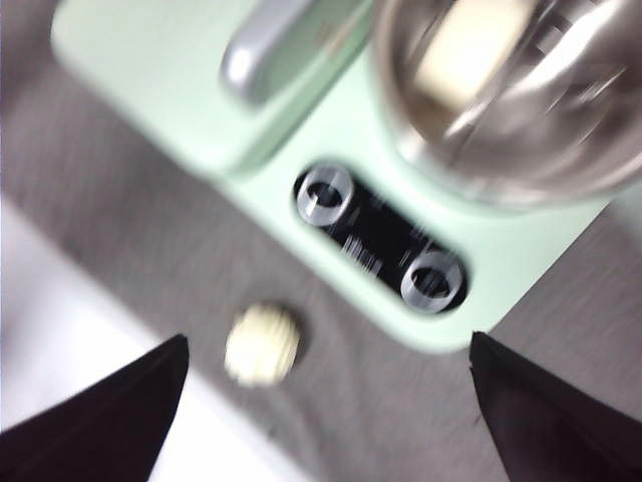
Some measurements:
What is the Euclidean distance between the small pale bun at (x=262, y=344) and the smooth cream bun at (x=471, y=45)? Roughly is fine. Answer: approx. 24cm
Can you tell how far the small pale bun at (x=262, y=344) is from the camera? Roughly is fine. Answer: approx. 34cm
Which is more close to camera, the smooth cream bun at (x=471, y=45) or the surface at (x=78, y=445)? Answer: the surface at (x=78, y=445)
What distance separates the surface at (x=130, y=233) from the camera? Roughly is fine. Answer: approx. 38cm
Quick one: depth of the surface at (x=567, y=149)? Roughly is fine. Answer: approx. 22cm
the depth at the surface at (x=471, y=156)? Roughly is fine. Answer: approx. 23cm
